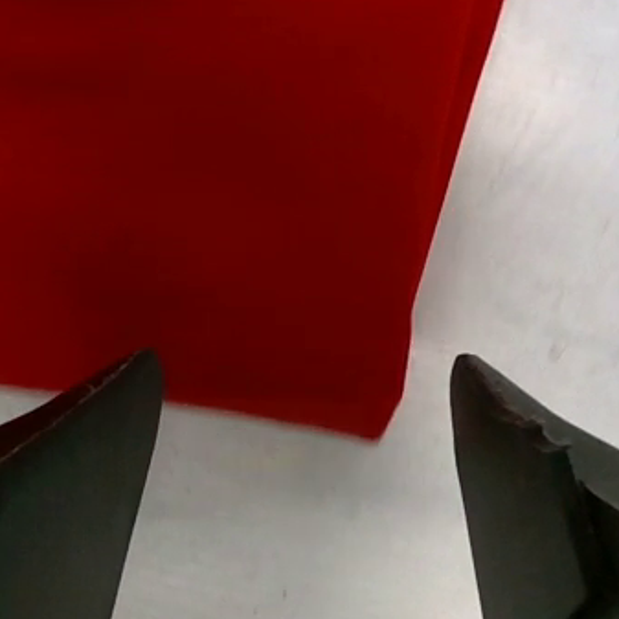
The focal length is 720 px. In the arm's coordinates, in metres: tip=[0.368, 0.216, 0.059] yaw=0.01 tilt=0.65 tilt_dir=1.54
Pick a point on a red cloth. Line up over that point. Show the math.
Red cloth: at (96, 98)
Where the gripper would land: (305, 317)
Gap right in the picture ~ -0.050 m
Gap up in the picture ~ 0.056 m
Picture right, in the arm's axes = (cos(yaw), sin(yaw)) = (cos(0.01), sin(0.01)) = (1.000, 0.010)
Picture up, in the arm's axes = (-sin(yaw), cos(yaw)) = (-0.010, 1.000)
Move = gap right * picture right + gap up * picture up = -0.050 * (1.000, 0.010) + 0.056 * (-0.010, 1.000) = (-0.051, 0.056) m
New position = tip + move = (0.368, 0.216) + (-0.051, 0.056) = (0.317, 0.272) m
Distance to move = sqrt((-0.051)**2 + 0.056**2) = 0.076 m
Lined up before the move (within 0.02 m)? 0.076 >= 0.02, so no
